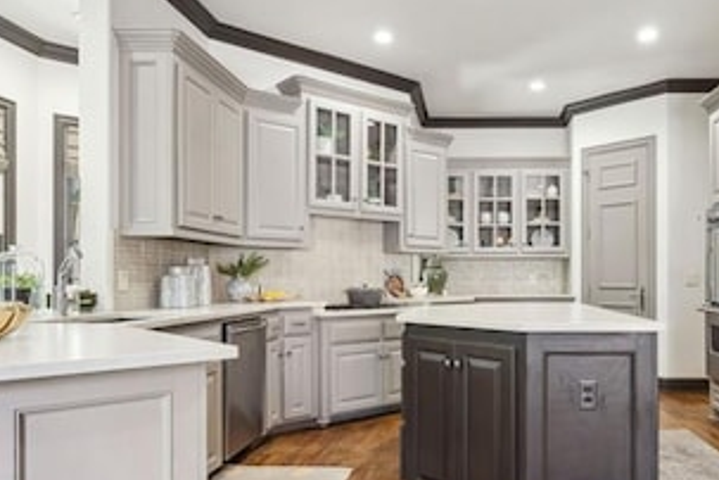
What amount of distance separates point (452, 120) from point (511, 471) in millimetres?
5228

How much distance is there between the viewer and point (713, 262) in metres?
4.24

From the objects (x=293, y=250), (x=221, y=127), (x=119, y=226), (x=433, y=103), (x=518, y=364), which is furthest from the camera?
(x=433, y=103)

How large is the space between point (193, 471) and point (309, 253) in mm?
3785

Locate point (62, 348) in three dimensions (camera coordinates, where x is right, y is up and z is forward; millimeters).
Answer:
(-687, -267, 1675)

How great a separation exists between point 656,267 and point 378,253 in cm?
257

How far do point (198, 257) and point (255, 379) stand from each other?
3.21 feet

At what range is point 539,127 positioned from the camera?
22.7 ft

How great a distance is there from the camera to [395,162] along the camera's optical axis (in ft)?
18.6

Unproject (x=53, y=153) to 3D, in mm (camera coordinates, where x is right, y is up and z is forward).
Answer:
(-2261, 628, 5501)

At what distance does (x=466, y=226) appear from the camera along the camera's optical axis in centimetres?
690

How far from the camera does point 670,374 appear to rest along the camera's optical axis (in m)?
5.49

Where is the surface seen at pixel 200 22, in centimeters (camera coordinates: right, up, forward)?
(-100, 143, 470)

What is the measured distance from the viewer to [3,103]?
5.18 m

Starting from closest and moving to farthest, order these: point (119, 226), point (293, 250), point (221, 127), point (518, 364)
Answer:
point (518, 364)
point (119, 226)
point (221, 127)
point (293, 250)

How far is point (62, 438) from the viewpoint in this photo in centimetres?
149

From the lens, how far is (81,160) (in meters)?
3.66

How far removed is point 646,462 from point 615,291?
13.2 ft

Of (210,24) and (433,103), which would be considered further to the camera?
(433,103)

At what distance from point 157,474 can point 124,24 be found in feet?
9.40

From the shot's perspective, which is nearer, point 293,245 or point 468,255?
point 293,245

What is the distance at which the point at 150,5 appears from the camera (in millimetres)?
4076

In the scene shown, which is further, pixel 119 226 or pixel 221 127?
pixel 221 127
